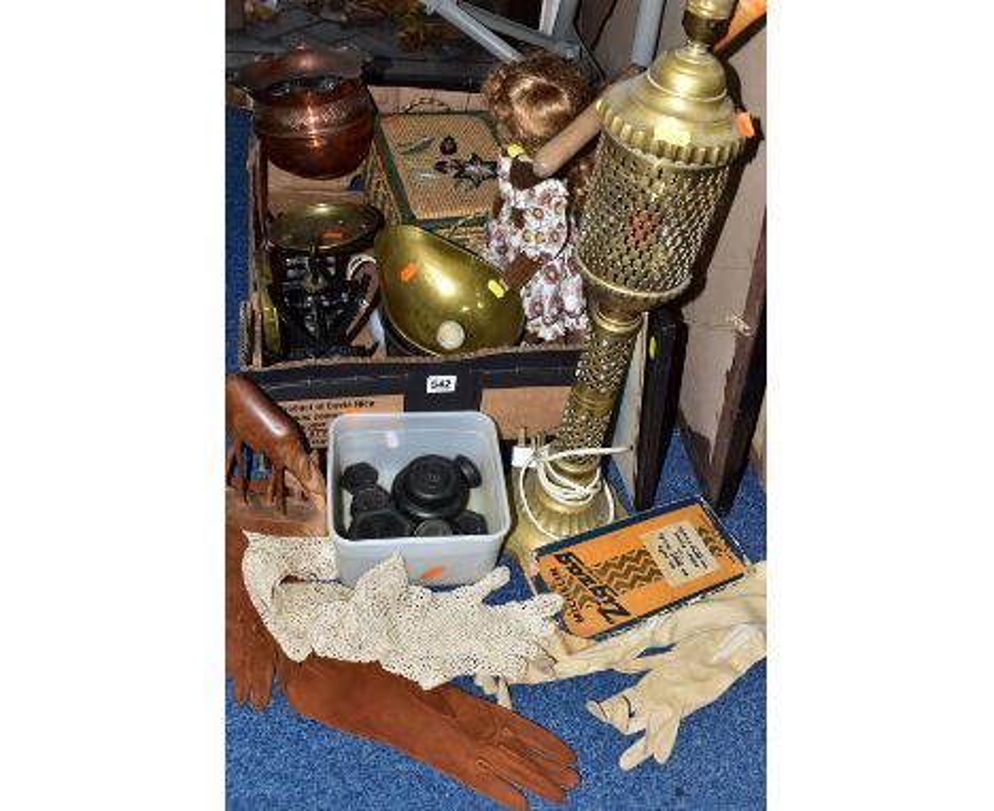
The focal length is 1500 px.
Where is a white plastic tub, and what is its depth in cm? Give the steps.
Location: (389, 459)
Edges: (347, 415), (489, 570)
Size in pixels = sqrt((489 - 347)^2 + (570 - 415)^2) = 210 px
Actual size ≈ 24.2 cm
Depth = focal length * actual size / size in pixels = 1500 * 24.2 / 210 = 172.9 cm
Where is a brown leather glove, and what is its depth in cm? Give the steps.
Location: (245, 631)
Edges: (228, 523), (258, 710)
Size in pixels = sqrt((258 - 228)^2 + (710 - 523)^2) = 189 px
Actual size ≈ 20.1 cm
Depth = focal length * actual size / size in pixels = 1500 * 20.1 / 189 = 159.5 cm
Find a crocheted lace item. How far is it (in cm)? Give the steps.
Location: (391, 614)
Edges: (247, 584), (540, 648)
Size in pixels = sqrt((540 - 247)^2 + (648 - 584)^2) = 300 px
Actual size ≈ 31.8 cm
Depth = focal length * actual size / size in pixels = 1500 * 31.8 / 300 = 159.0 cm
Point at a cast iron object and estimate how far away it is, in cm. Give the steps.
Location: (319, 277)
Edges: (309, 355), (330, 204)
Size in pixels = sqrt((330 - 309)^2 + (355 - 204)^2) = 152 px
Actual size ≈ 19.2 cm
Depth = focal length * actual size / size in pixels = 1500 * 19.2 / 152 = 189.5 cm
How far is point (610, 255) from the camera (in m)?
1.453
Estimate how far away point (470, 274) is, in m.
1.802
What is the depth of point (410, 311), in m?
1.811
